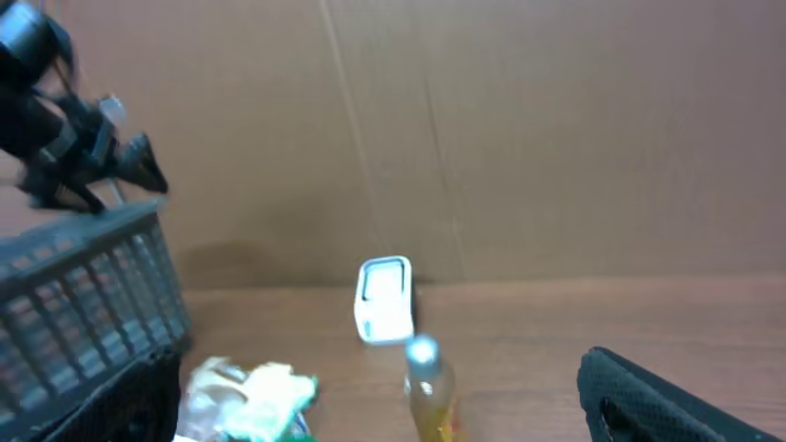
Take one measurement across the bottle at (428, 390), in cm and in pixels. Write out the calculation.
Physical span ≈ 4.2 cm
Edges: (408, 394), (454, 386)
Span in pixels = √((454 - 408)² + (394 - 386)²) = 47 px
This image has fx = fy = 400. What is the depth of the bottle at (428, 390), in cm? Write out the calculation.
Distance = focal length · physical span / span in pixels = 400 · 4.2 / 47 = 35.7 cm
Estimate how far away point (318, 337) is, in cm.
68.8
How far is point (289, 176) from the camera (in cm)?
78.9
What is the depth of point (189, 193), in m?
0.903
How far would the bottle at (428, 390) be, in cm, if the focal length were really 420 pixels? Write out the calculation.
Distance = focal length · physical span / span in pixels = 420 · 4.2 / 47 = 37.5 cm
